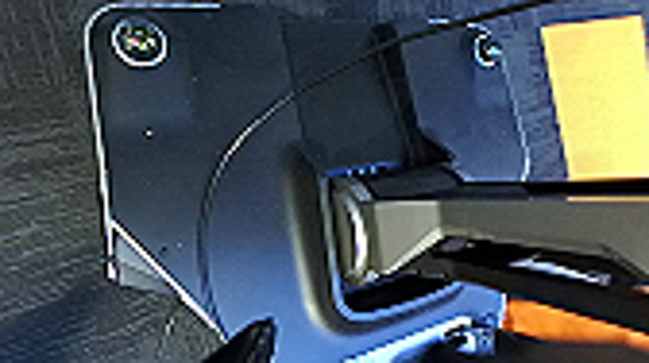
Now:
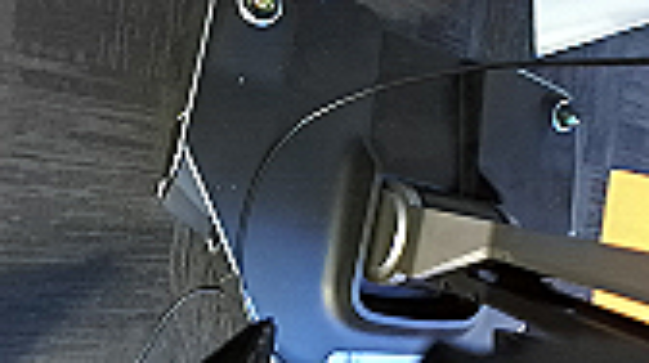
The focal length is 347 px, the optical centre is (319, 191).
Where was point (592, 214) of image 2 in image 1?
[543, 121]
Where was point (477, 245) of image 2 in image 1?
[429, 228]
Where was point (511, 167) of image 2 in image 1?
[452, 118]
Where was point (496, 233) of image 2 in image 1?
[443, 211]
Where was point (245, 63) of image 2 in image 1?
[147, 112]
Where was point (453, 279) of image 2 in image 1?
[421, 264]
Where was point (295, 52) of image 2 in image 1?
[196, 81]
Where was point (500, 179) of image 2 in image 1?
[444, 133]
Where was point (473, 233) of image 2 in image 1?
[423, 216]
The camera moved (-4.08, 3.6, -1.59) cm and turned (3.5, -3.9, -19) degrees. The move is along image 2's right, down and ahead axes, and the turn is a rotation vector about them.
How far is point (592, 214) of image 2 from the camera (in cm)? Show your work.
Same point in image 1: (543, 121)
Lens distortion: small
Without the rotation = (543, 121) rotated by (-3.5, 3.9, 19) degrees = (585, 223)
Shift in y = 223 - 214 = 9 px, too small to triangulate
Depth by eye ≈ 109.0 cm
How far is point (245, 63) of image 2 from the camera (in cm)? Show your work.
Same point in image 1: (147, 112)
Lens distortion: small
Without the rotation = (147, 112) rotated by (-3.5, 3.9, 19) degrees = (207, 90)
Shift in x = 207 - 245 = -38 px
Pixels from centre = 207 - 319 = -112 px
Depth = (focal length × move right - pixels from centre × move ahead) / shift = (347 × (-4.08) - (-112) × (-1.59)) / (-38) = (-1415.76 - 178.08) / (-38) = -1593.84 / (-38) = 41.9 cm
